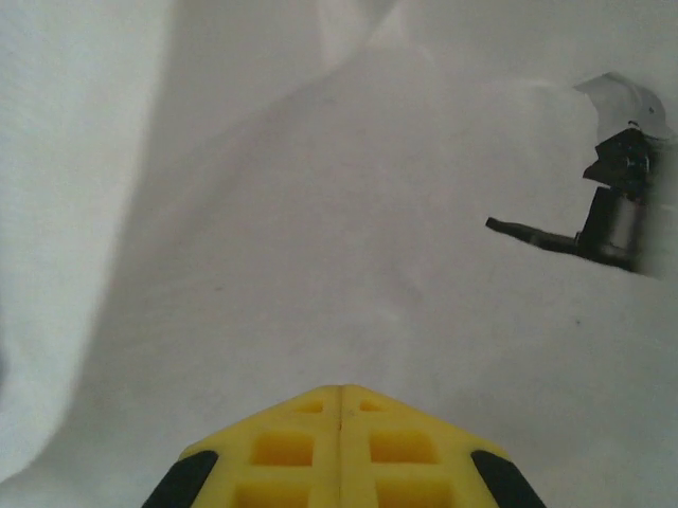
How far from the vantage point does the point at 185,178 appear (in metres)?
0.237

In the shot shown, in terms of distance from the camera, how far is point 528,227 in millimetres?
198

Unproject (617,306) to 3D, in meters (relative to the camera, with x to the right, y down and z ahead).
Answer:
(0.114, 0.023, 0.171)

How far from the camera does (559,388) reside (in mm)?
154

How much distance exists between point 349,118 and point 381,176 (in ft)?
0.181

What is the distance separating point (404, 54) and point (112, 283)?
23.9cm

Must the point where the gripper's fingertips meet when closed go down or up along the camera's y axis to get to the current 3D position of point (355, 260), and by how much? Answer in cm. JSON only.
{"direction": "up", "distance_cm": 3.0}

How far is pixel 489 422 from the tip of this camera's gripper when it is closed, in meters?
0.081

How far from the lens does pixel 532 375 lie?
15.7 cm

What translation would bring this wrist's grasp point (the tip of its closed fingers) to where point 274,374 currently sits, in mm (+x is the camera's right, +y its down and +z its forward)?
(-28, 14, 73)

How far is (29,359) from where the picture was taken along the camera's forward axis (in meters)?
0.179

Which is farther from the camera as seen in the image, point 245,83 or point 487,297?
point 245,83

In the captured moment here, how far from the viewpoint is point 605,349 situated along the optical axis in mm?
160

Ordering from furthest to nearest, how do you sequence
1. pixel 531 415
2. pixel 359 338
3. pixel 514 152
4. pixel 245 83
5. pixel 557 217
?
pixel 245 83, pixel 514 152, pixel 557 217, pixel 359 338, pixel 531 415

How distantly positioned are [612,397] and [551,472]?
0.123 feet

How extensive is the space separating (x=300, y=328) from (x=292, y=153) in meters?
0.111

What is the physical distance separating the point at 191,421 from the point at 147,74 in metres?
0.260

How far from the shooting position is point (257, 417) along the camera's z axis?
7.5 centimetres

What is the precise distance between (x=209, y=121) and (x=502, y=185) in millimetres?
185

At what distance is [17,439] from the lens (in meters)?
0.159

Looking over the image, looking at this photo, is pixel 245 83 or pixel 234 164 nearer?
pixel 234 164

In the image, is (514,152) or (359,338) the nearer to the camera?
(359,338)

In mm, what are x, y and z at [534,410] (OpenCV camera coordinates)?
(70, 58, 150)

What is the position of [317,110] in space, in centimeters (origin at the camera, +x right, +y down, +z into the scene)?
(-1.7, -8.9, 26.4)

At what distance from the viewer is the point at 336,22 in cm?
32.9

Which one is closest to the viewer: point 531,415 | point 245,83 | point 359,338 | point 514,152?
point 531,415

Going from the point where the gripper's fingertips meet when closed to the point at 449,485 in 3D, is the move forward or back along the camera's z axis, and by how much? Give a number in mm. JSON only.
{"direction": "back", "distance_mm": 36}
